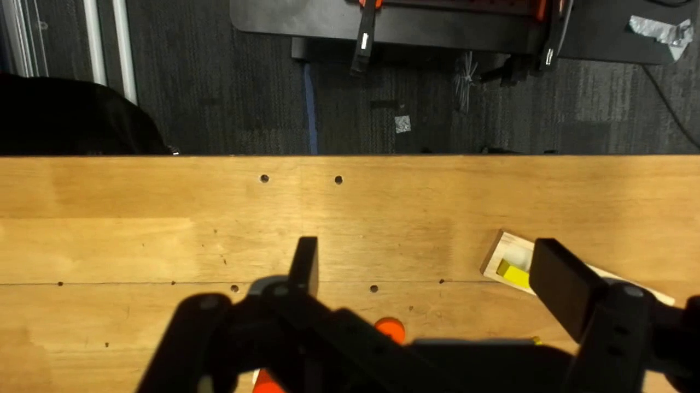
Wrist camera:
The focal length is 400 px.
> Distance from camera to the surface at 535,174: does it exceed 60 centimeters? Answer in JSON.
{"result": false}
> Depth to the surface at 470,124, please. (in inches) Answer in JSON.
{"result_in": 52.9}
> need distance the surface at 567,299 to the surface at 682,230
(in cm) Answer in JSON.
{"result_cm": 42.3}
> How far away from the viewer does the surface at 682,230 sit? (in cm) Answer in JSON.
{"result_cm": 44.2}
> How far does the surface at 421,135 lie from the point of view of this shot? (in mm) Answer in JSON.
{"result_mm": 1351}
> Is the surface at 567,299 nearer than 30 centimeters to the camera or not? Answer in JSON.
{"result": true}
